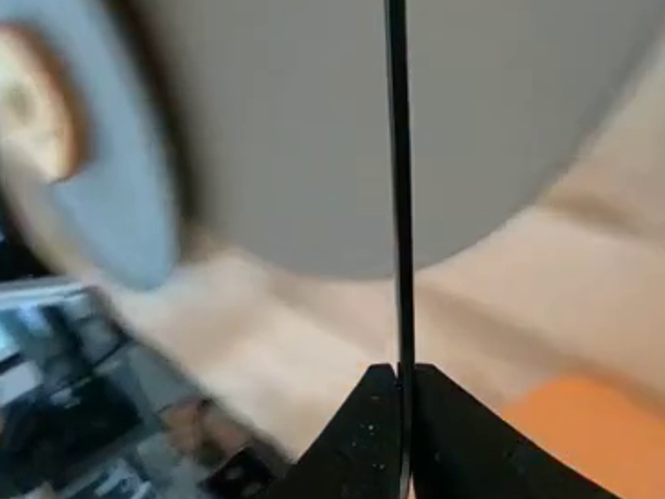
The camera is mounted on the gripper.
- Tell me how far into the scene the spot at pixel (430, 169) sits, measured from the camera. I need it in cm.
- 17.5 cm from the camera.
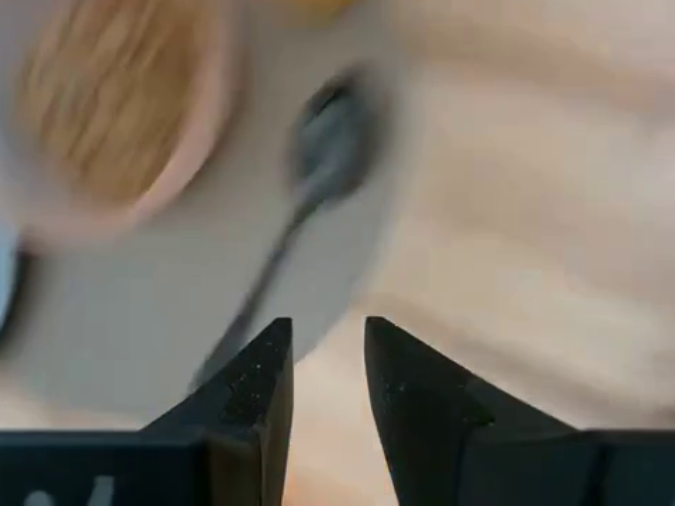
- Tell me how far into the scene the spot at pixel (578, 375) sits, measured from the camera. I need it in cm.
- 22.5 cm from the camera.
